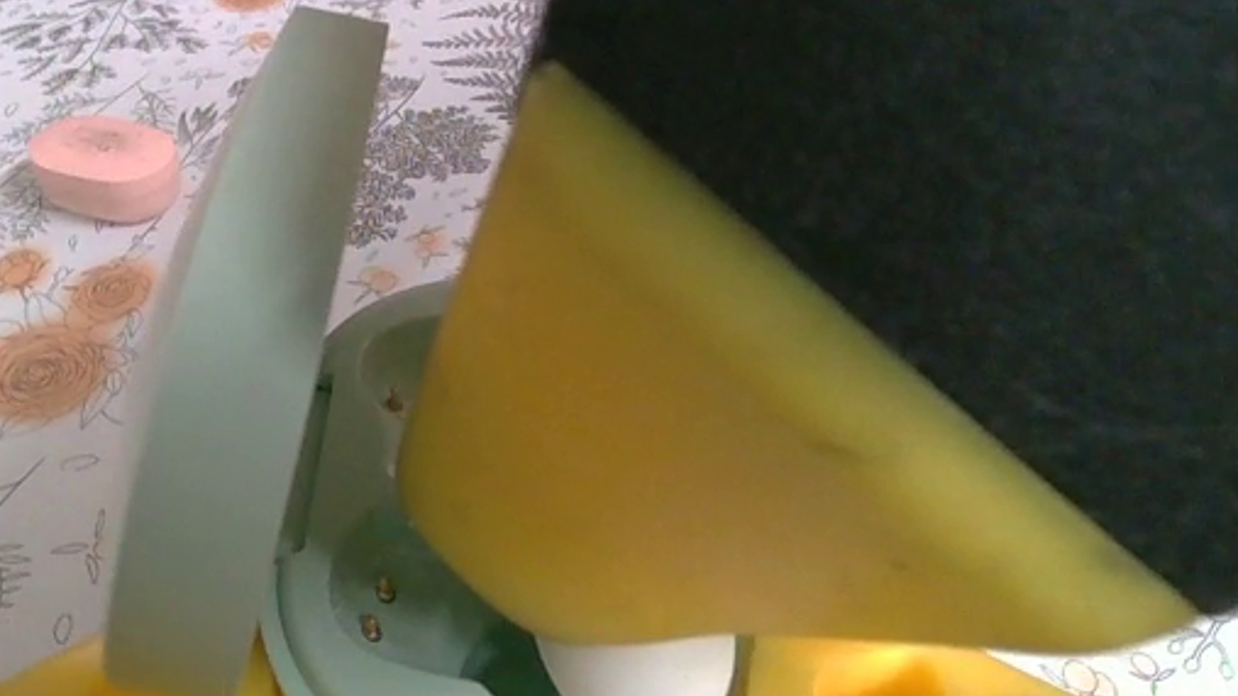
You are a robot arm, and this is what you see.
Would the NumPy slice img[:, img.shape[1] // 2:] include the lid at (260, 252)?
no

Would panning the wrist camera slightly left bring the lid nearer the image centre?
yes

